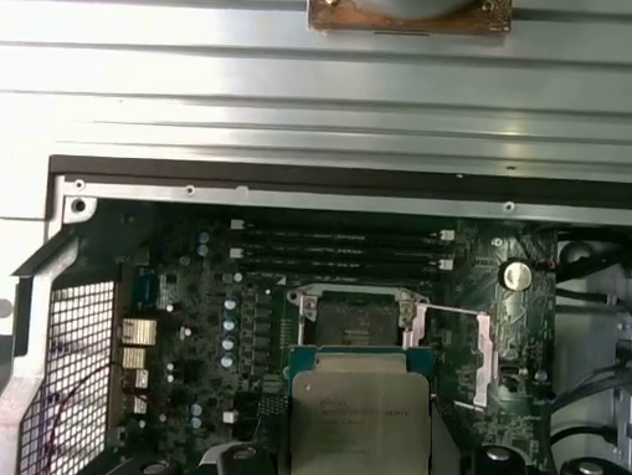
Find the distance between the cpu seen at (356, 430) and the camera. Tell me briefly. About 152 mm.
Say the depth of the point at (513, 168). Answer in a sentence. It's about 378 mm away.
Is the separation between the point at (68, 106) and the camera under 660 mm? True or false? true
